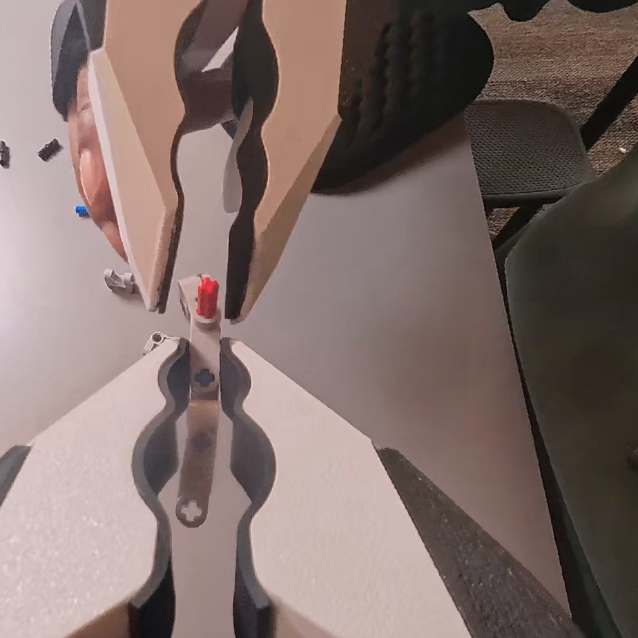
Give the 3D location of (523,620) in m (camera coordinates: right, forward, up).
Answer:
(0.024, 0.070, -0.038)

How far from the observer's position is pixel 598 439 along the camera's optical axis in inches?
11.59

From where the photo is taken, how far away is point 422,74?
1.347ft

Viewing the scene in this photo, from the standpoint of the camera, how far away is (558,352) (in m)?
0.324

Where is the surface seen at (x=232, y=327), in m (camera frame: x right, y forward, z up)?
(-0.055, 0.333, -0.008)

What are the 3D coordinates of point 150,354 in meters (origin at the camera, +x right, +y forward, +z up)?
(-0.038, 0.118, -0.008)

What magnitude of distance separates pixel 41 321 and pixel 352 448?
278 mm

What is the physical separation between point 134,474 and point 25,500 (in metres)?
0.017

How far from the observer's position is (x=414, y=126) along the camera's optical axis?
1.310ft

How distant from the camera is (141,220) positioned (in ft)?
0.460

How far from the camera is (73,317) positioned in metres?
0.317

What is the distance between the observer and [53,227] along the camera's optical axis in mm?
341

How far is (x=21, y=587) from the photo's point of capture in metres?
0.061

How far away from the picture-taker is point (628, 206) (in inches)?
12.49
